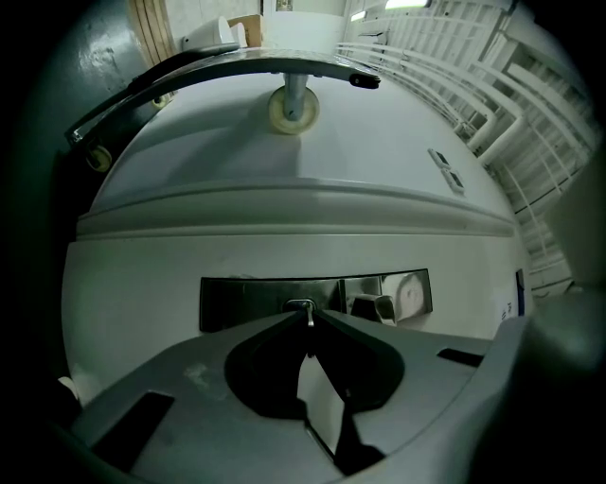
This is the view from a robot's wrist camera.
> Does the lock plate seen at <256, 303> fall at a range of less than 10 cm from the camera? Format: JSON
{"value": false}
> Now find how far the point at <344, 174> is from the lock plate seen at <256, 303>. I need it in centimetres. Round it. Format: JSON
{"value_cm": 29}
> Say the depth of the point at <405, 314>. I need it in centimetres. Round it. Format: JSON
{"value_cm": 16}
